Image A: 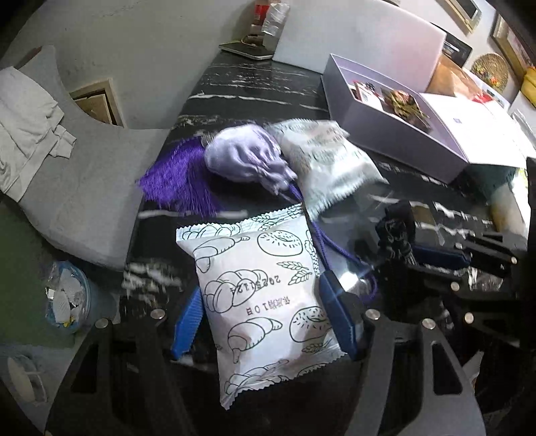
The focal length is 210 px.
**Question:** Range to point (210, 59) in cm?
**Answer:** 45.7 cm

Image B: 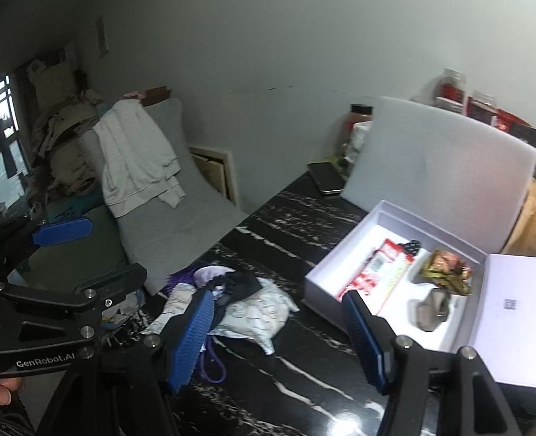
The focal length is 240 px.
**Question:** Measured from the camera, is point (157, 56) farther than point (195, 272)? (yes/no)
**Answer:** yes

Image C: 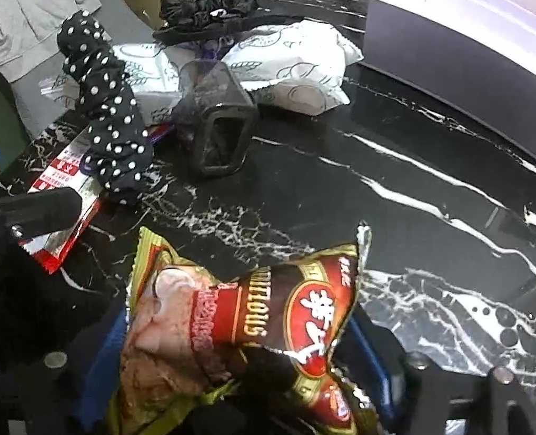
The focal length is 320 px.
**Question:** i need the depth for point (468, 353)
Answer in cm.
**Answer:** 10.8 cm

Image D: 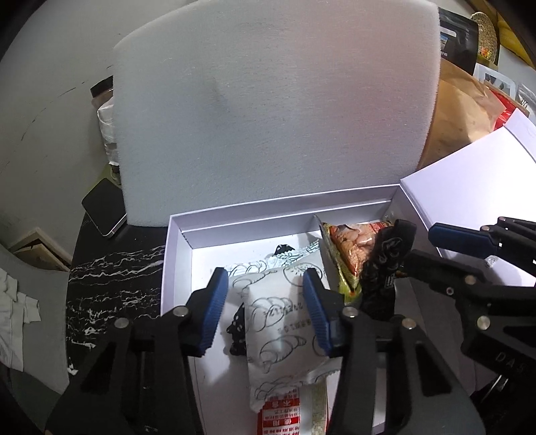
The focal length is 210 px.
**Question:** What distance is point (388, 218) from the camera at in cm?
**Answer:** 18.2 cm

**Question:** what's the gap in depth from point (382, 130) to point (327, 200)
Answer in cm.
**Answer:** 3.7 cm

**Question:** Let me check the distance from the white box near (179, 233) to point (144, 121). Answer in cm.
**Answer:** 10.4 cm

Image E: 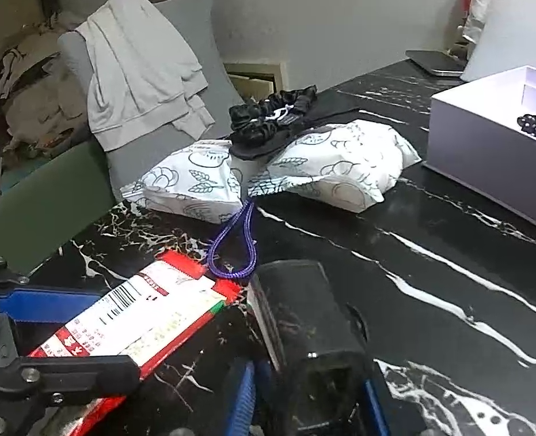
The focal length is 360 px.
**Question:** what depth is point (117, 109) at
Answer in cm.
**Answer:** 75.8 cm

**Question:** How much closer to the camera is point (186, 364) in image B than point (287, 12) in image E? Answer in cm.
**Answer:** 71.8 cm

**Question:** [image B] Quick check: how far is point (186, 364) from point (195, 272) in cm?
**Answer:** 26.4 cm

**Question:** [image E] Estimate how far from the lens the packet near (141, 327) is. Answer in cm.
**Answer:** 16.6 cm

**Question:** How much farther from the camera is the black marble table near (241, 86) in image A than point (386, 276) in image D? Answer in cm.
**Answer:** 12.7 cm

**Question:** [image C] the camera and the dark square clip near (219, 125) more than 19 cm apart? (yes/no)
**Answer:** no

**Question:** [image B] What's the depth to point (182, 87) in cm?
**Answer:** 90.0 cm

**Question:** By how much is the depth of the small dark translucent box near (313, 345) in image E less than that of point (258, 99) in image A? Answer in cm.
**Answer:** 13.8 cm

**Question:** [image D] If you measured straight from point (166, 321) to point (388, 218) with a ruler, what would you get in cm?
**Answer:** 20.3 cm

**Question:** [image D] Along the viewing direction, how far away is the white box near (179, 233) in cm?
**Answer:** 16.3 cm

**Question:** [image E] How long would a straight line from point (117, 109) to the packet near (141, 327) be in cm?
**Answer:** 73.2 cm

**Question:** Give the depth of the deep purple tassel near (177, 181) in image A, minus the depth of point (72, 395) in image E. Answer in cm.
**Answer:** 3.8 cm

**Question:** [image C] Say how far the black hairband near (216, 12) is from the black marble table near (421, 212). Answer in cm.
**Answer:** 15.8 cm

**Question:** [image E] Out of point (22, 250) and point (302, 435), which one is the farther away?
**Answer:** point (22, 250)

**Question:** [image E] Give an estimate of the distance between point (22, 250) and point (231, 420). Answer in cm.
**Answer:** 91.3 cm

